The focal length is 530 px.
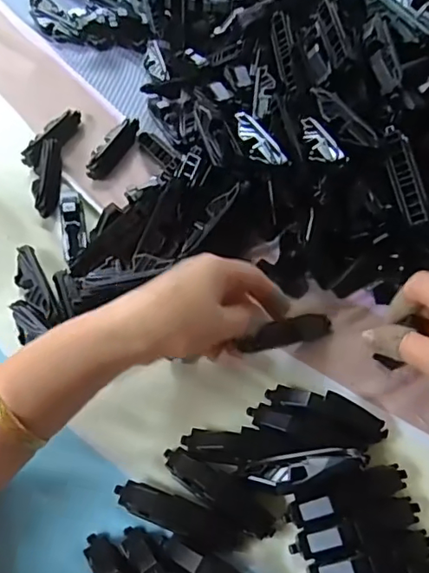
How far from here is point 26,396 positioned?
0.920 feet

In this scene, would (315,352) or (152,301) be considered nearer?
(152,301)

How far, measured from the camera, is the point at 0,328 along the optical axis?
38.9 centimetres

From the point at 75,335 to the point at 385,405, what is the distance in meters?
0.22

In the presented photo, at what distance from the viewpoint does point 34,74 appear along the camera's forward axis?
1.879ft

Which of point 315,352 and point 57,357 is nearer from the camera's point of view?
point 57,357

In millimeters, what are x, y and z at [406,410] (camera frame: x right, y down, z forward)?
(134, 87, 365)

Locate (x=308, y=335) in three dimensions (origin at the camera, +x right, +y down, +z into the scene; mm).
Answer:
(68, 36, 383)

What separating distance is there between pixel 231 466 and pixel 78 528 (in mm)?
101

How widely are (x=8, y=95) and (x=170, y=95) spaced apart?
0.17 meters

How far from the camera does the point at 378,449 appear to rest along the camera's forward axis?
1.125ft

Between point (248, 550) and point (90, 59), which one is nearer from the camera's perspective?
point (248, 550)

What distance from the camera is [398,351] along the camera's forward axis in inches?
13.89

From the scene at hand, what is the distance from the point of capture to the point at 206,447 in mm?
340

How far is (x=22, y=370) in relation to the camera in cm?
28.7

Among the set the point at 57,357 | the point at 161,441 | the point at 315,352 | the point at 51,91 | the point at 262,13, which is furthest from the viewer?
the point at 51,91

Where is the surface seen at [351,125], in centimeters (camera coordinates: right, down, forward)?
(10.5, -12.3, 41.4)

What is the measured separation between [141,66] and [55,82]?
93 mm

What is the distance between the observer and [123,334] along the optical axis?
28.8cm

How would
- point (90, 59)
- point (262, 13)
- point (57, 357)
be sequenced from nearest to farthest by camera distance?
1. point (57, 357)
2. point (262, 13)
3. point (90, 59)

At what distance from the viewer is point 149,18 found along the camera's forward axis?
60.1 centimetres

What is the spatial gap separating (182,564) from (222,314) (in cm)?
14.6

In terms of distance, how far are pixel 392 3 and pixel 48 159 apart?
31.8cm
